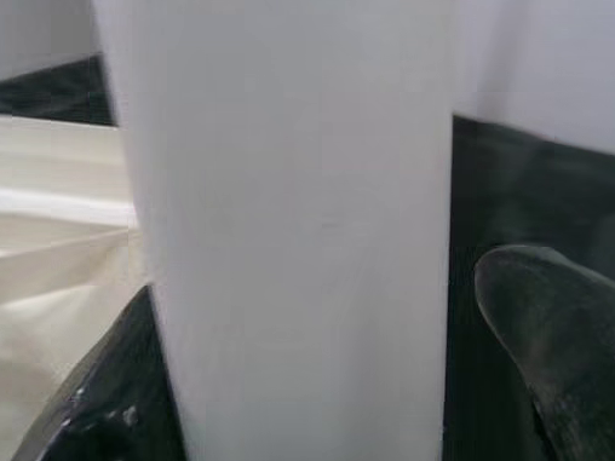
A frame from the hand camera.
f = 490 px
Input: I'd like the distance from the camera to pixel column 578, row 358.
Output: 7 centimetres
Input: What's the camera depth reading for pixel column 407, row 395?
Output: 7 centimetres
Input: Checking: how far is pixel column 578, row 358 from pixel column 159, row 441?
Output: 6 centimetres
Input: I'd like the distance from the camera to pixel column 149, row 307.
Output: 7 centimetres
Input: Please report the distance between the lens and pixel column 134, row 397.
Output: 6 centimetres
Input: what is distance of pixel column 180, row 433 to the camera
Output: 7 centimetres
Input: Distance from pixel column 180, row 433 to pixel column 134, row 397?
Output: 1 centimetre
